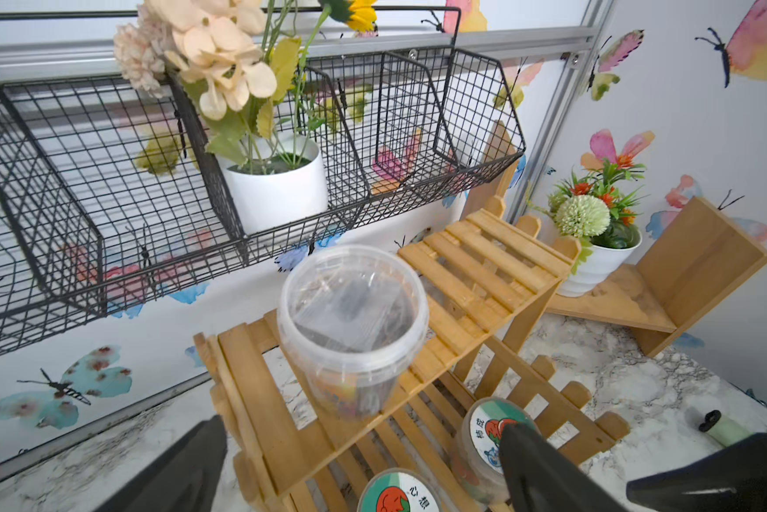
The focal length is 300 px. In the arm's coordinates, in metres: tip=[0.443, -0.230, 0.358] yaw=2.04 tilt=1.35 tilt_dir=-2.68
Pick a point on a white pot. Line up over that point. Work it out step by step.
White pot: pixel (273, 198)
Going straight down, the gripper lands: below the picture
Offset right in the picture ~ -0.068 m
Offset up in the picture ~ 0.173 m
Picture right, in the arm's axes = (cos(yaw), sin(yaw)) = (cos(2.04), sin(2.04)) = (-0.452, 0.892)
Picture up, in the arm's axes = (-sin(yaw), cos(yaw)) = (-0.892, -0.452)
Move = offset right * picture right + offset up * picture up = -0.068 * (-0.452, 0.892) + 0.173 * (-0.892, -0.452) = (-0.124, -0.139) m
Target = tip + move = (0.443, -0.230) + (-0.124, -0.139) = (0.319, -0.369) m
Distance to move = sqrt((-0.124)**2 + (-0.139)**2) = 0.186 m
Already lined up (within 0.02 m)? 0.186 >= 0.02, so no
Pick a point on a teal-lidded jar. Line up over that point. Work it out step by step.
Teal-lidded jar: pixel (475, 454)
Going straight down, the gripper lands: below the picture
Offset right in the picture ~ 0.128 m
Offset up in the picture ~ 0.081 m
Picture right, in the arm's axes = (cos(yaw), sin(yaw)) = (cos(2.04), sin(2.04)) = (-0.452, 0.892)
Picture up, in the arm's axes = (-sin(yaw), cos(yaw)) = (-0.892, -0.452)
Move = offset right * picture right + offset up * picture up = 0.128 * (-0.452, 0.892) + 0.081 * (-0.892, -0.452) = (-0.130, 0.078) m
Target = tip + move = (0.443, -0.230) + (-0.130, 0.078) = (0.313, -0.152) m
Distance to move = sqrt((-0.130)**2 + 0.078**2) = 0.152 m
Already lined up (within 0.02 m)? 0.152 >= 0.02, so no
